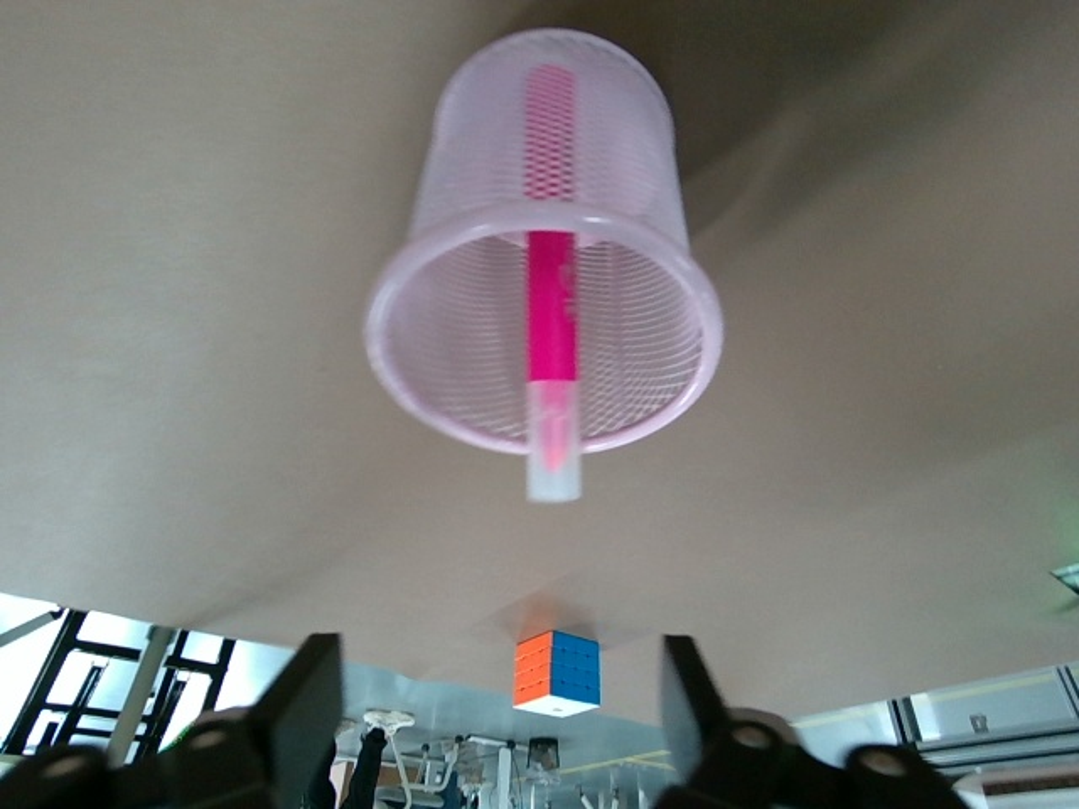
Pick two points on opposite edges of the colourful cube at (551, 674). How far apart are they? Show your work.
Real size: about 8.4 cm
Edges: (515, 674), (601, 674)
Apparent size = 601 - 515 = 86 px
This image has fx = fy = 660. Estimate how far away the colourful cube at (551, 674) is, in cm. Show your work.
Distance = focal length * real size / apparent size = 660 * 8.4 / 86 = 64.5 cm
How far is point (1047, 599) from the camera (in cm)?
53.4
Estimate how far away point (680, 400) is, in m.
0.181
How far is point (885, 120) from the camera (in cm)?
21.2
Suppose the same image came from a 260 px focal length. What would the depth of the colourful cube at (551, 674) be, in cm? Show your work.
Distance = focal length * real size / apparent size = 260 * 8.4 / 86 = 25.4 cm
